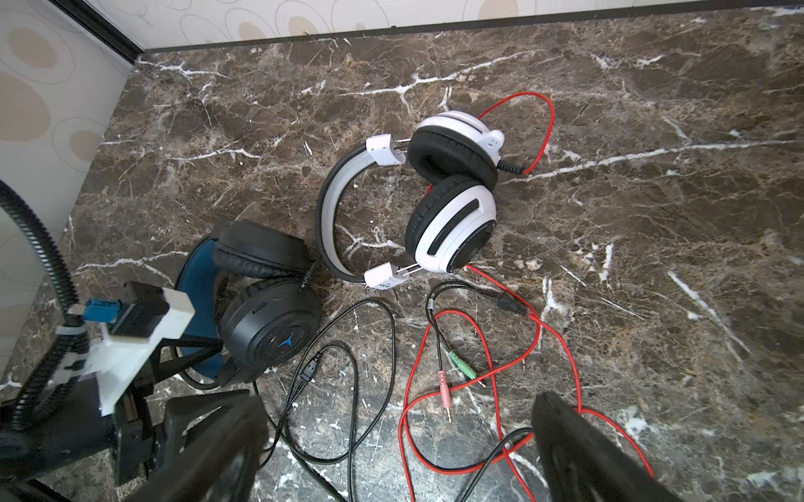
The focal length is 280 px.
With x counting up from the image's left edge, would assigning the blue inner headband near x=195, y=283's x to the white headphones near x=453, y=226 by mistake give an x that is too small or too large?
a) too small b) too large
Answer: a
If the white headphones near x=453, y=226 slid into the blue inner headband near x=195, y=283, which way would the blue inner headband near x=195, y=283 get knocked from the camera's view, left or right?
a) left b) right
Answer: a
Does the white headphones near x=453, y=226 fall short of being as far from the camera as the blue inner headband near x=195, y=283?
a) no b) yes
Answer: b
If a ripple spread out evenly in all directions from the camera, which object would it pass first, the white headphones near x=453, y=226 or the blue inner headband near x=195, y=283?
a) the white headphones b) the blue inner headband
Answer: a
